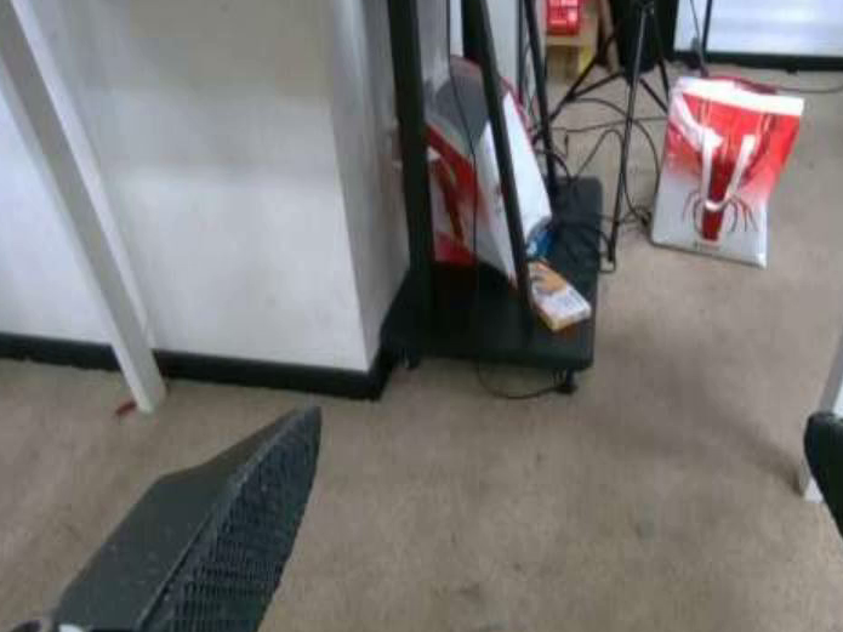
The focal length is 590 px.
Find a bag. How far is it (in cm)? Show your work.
Pixel: (733, 131)
Edge pixels: (663, 154), (776, 178)
Size in pixels = √((776 − 663)² + (178 − 154)²) = 116 px
True size ≈ 26.3 cm
Distance = focal length × true size ÷ size in pixels = 590 × 26.3 ÷ 116 = 133.8 cm
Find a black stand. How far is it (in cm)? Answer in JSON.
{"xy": [466, 313], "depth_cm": 120.4}
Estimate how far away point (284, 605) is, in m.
0.849
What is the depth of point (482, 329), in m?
1.169
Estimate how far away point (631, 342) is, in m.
1.279
